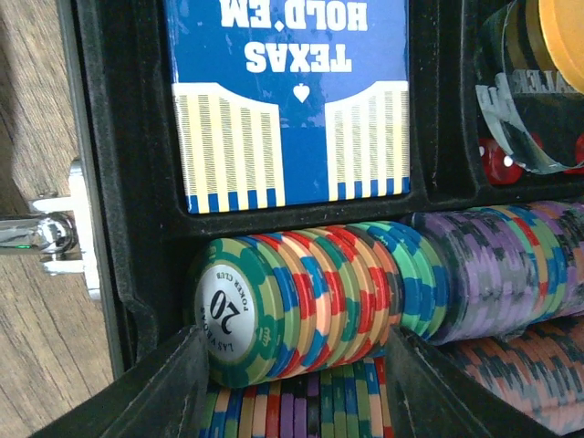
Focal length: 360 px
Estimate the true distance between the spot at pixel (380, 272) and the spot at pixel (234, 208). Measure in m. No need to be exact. 0.04 m
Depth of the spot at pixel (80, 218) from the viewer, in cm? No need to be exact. 8 cm
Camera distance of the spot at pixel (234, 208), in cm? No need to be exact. 9 cm
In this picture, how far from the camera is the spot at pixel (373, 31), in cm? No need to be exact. 10 cm
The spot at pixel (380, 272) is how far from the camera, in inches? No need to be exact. 4 in
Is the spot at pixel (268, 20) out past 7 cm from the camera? yep
